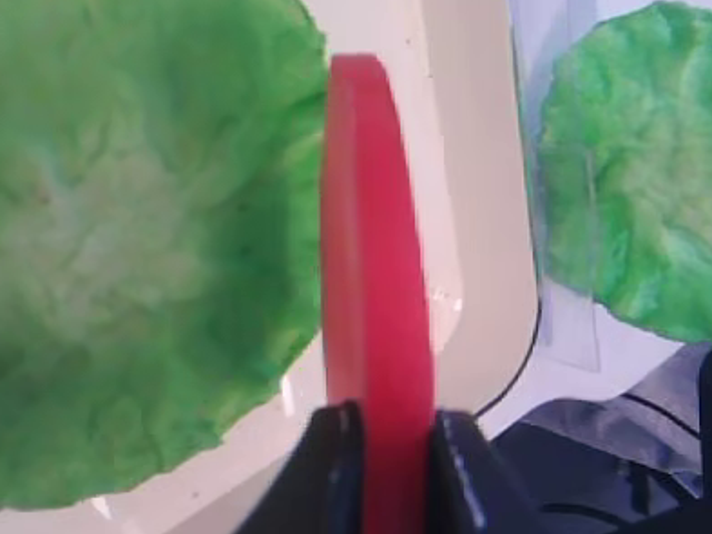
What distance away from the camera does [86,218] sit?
0.582ft

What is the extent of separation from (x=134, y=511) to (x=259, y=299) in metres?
0.063

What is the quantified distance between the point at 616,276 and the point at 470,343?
0.224 feet

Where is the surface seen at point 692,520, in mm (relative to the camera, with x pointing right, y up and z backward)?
(186, -140, -491)

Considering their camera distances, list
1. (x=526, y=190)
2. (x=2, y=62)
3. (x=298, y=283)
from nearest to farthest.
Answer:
1. (x=2, y=62)
2. (x=298, y=283)
3. (x=526, y=190)

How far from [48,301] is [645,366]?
0.955 ft

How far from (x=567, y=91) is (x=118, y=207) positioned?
6.73 inches

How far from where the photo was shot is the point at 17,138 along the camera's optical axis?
0.166 meters

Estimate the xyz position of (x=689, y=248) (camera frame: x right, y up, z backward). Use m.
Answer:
(0.114, 0.006, -0.299)

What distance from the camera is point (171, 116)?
184 mm

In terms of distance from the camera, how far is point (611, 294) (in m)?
0.325

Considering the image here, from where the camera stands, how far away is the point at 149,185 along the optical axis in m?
0.185

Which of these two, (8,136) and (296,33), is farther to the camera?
(296,33)

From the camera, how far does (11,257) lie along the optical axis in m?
0.170

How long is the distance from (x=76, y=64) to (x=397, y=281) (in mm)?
96

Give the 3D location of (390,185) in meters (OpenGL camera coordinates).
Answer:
(0.004, 0.010, -0.107)

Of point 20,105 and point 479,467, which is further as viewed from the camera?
point 20,105

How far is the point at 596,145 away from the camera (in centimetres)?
30.0

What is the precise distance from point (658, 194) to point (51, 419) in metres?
0.207

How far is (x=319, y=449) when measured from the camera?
10.3 centimetres

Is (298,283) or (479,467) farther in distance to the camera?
(298,283)

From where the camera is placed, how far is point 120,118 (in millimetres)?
177

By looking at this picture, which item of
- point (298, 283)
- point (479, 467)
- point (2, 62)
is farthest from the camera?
point (298, 283)
